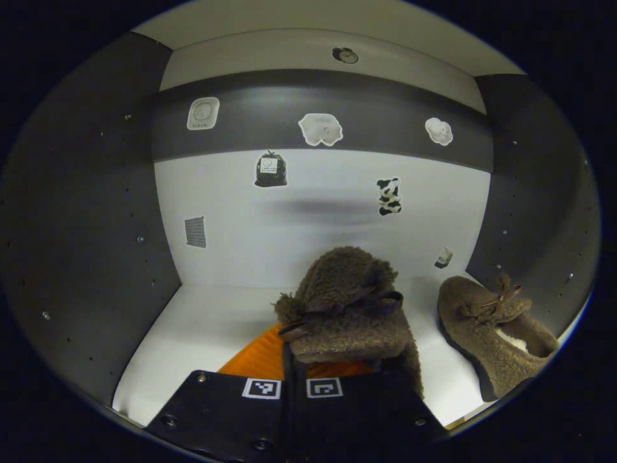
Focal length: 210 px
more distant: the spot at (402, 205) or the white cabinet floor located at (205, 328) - the spot at (402, 205)
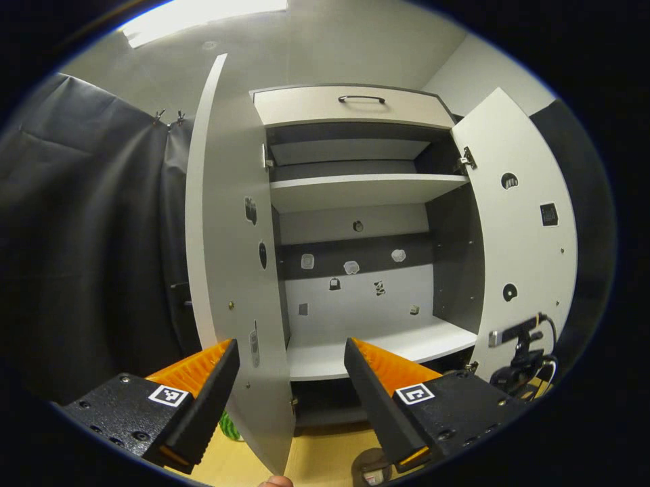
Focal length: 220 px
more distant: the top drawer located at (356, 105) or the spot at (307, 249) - the spot at (307, 249)
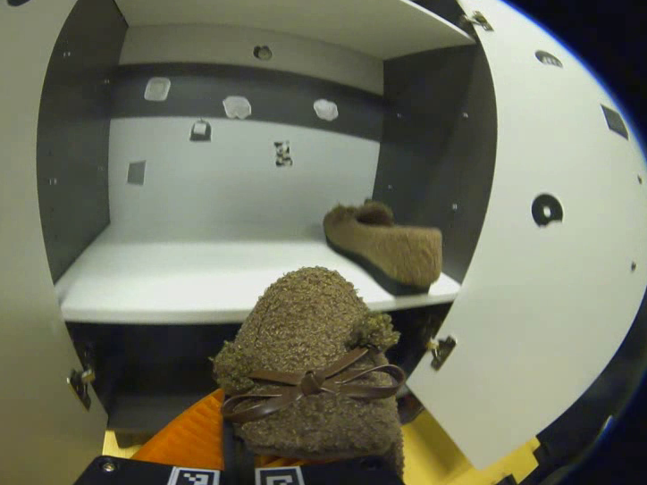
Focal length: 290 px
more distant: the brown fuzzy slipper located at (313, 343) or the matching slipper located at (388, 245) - the matching slipper
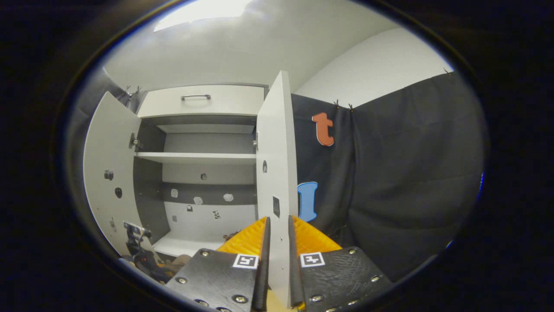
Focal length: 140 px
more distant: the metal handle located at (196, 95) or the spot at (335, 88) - the spot at (335, 88)
